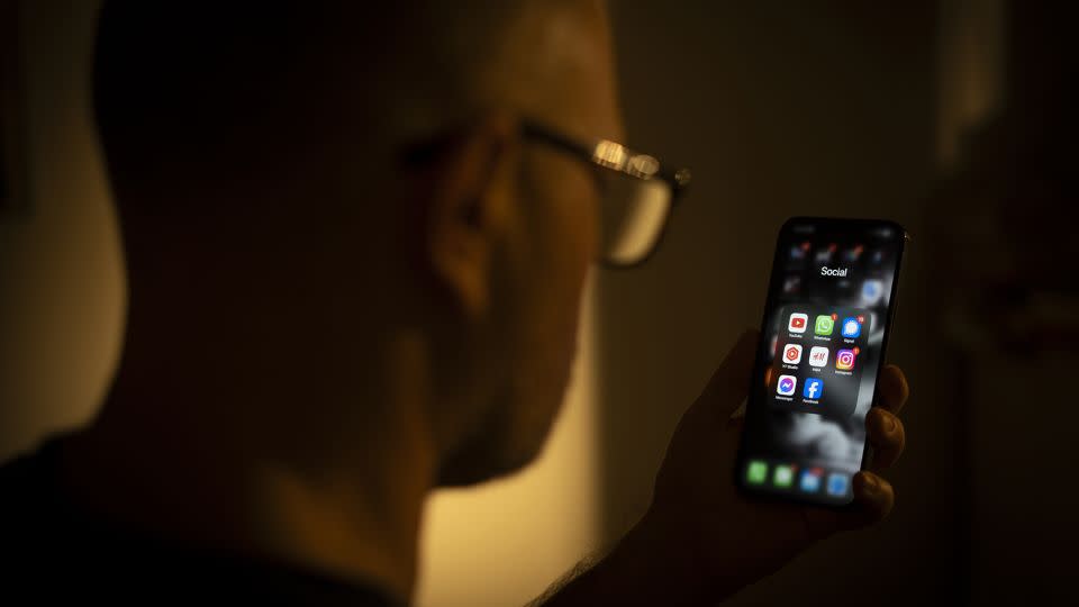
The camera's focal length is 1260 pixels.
I'm checking: the man's glasses further than 120 centimetres from the camera? Return a boolean.
Answer: false
From the camera, how far is the smartphone? Report lengths in centimetres. Round it.
Answer: 59
How far into the scene is the eyeglass frame at (x=592, y=159), counting from the camera? Report lengths in centimetres. Round it.
Answer: 47
